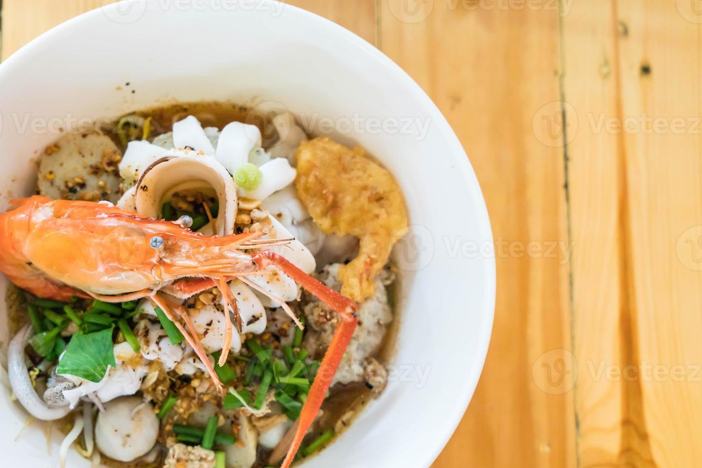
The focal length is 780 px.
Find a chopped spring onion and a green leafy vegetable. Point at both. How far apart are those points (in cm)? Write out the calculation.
Chopped spring onion: at (202, 433), depth ≈ 26.6 cm
Green leafy vegetable: at (88, 355), depth ≈ 24.7 cm
Offset across the image ≈ 4.4 cm
Depth offset = 26.6 − 24.7 = 1.9 cm
Total distance = √(offset across the image² + depth offset²) = √(4.4² + 1.9²) = 4.8 cm
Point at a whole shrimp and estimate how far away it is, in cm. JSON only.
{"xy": [148, 272], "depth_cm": 24.3}
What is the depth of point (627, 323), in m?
0.293
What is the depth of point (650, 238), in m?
0.296
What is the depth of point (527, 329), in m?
0.288
